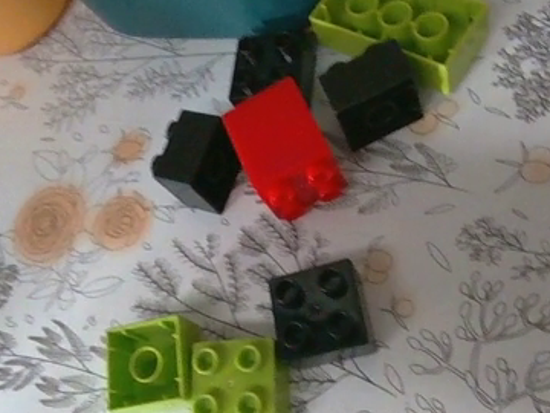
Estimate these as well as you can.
1. If the robot exchanged the positions of the black square at pixel x=321, y=309 and the black cube at pixel x=197, y=159, would the black cube at pixel x=197, y=159 appear on the left or right of the black square at pixel x=321, y=309? Format: JSON
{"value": "right"}
2. Suppose the picture is mirrored top-to-bottom. Is the black square at pixel x=321, y=309 then to the left or right of the black cube at pixel x=197, y=159? Format: JSON
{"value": "right"}
3. If pixels are streamed from the bottom row upward, does the black square at pixel x=321, y=309 arrive before the oblong lime brick at pixel x=402, y=22? Format: JSON
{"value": "yes"}
4. In a top-to-bottom list of what's in the photo, would the oblong lime brick at pixel x=402, y=22 be placed ahead of the red brick at pixel x=286, y=147? Format: JSON
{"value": "yes"}
5. If the image is read out row by row starting from the top, is the black cube at pixel x=197, y=159 reached after the black square at pixel x=321, y=309? Format: JSON
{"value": "no"}
6. An instruction says 'move ___ from the oblong lime brick at pixel x=402, y=22 to reach the red brick at pixel x=286, y=147' in the camera's view. Which word would make it wrong, left or right? Format: JSON
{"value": "right"}
